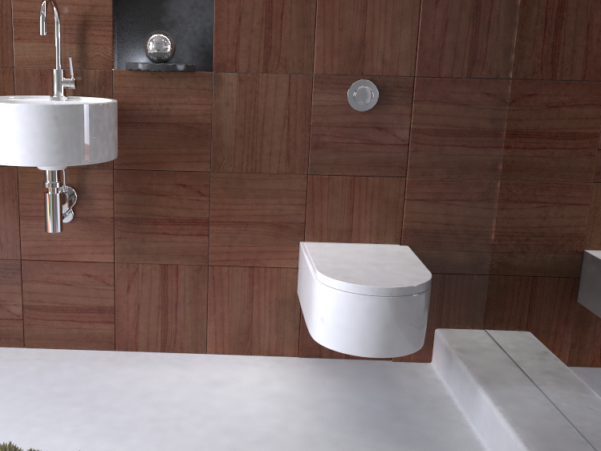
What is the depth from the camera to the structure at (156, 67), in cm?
224.8
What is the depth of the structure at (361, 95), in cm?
222.4
